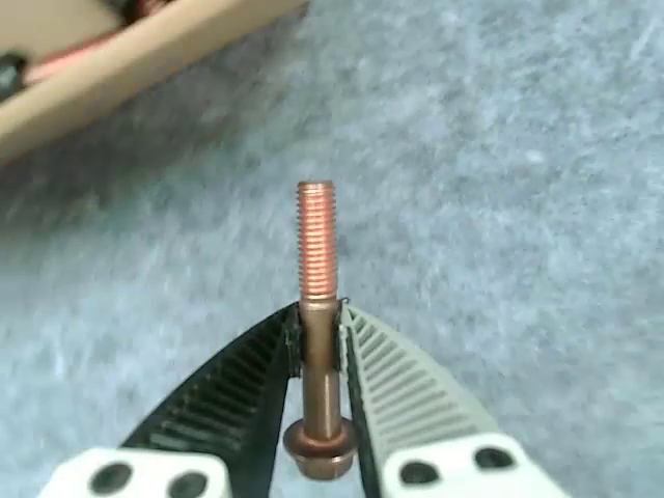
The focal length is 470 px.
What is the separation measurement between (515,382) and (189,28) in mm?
160

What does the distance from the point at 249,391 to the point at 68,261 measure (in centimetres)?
10.2

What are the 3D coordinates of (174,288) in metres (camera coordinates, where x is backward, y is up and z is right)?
(-0.166, -0.014, -0.055)

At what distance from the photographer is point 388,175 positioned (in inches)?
5.81

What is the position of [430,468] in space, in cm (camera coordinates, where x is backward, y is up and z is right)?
(-7.6, -3.5, 1.6)

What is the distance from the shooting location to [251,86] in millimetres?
138

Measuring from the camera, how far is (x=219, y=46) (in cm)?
12.7

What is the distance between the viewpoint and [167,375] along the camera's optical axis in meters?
0.181

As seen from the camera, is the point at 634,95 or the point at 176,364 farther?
the point at 176,364

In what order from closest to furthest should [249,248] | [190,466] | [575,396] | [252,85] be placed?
1. [190,466]
2. [252,85]
3. [249,248]
4. [575,396]

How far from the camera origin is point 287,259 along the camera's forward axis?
0.160m

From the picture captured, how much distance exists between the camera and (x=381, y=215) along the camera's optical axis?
15.3 cm

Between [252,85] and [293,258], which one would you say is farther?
[293,258]

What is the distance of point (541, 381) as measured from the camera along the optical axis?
6.95 inches

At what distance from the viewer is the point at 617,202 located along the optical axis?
14.9 cm

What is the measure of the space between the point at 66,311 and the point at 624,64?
19.8cm

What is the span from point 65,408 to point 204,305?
0.078 m
